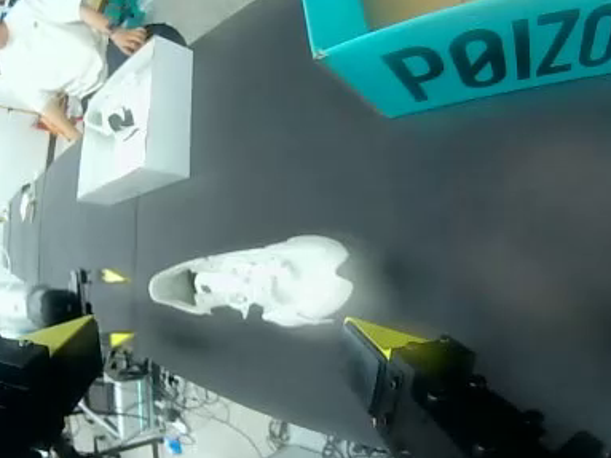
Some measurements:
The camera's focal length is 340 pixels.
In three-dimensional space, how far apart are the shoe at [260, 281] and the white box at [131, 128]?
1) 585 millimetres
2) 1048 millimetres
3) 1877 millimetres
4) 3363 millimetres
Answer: 1
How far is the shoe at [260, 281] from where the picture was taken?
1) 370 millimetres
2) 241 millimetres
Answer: 1
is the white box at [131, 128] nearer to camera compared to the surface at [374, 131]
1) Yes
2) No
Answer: 2
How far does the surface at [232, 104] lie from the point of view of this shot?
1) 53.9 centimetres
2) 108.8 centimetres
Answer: 1
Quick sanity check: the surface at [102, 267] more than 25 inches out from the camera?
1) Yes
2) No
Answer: 1
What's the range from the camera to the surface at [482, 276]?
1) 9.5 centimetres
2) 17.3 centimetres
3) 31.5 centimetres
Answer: 3
